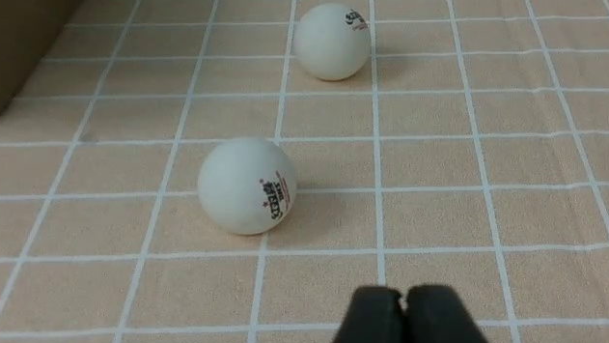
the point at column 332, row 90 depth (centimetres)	45
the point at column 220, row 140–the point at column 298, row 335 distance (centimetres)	13
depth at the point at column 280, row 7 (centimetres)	53
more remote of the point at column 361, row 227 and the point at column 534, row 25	point at column 534, row 25
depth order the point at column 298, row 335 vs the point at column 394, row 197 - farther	point at column 394, row 197
